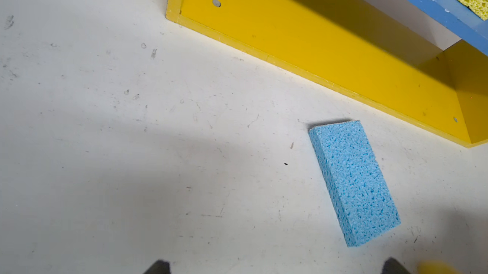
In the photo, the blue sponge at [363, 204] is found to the right of the gripper.
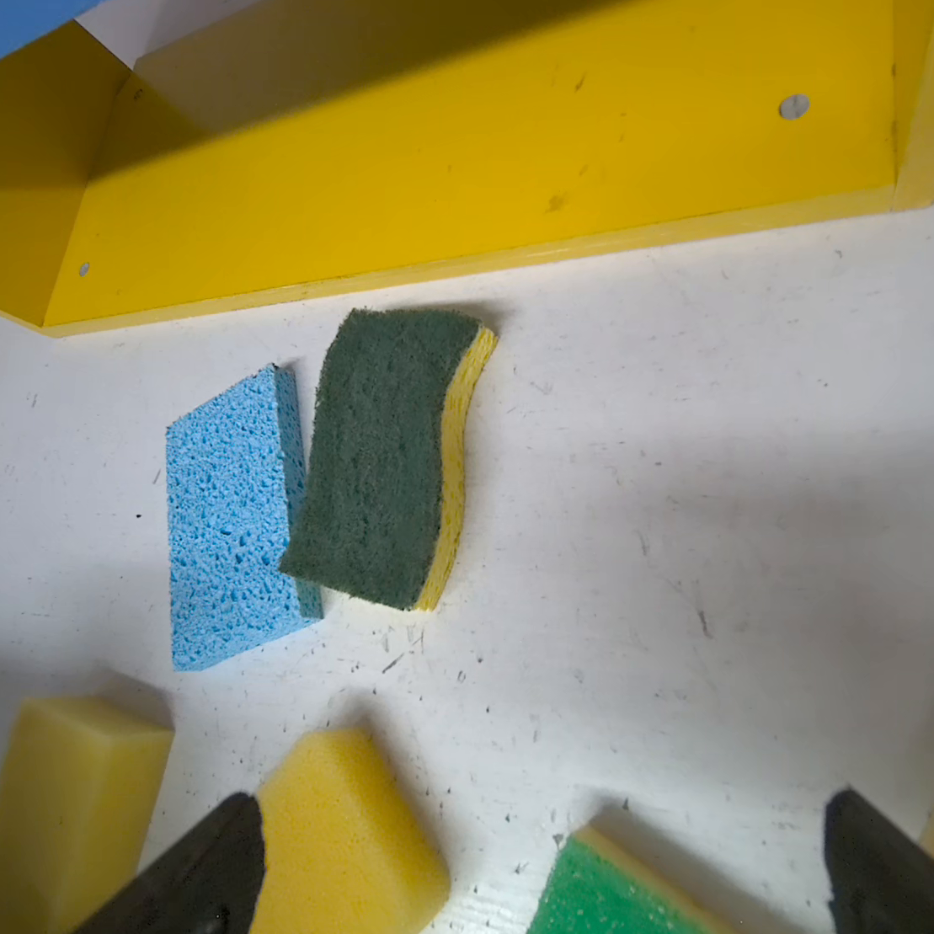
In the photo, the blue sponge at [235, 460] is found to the left of the gripper.
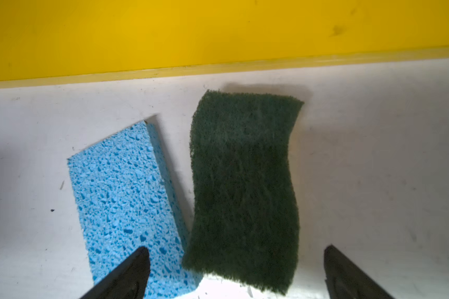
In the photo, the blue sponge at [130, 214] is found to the left of the gripper.
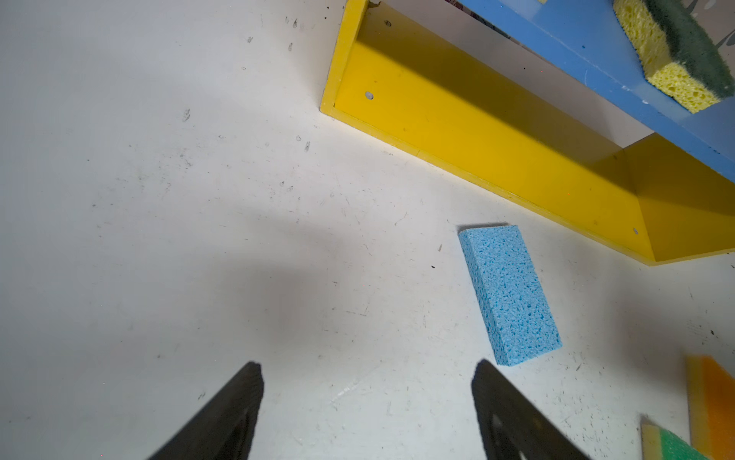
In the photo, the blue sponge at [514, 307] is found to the right of the gripper.
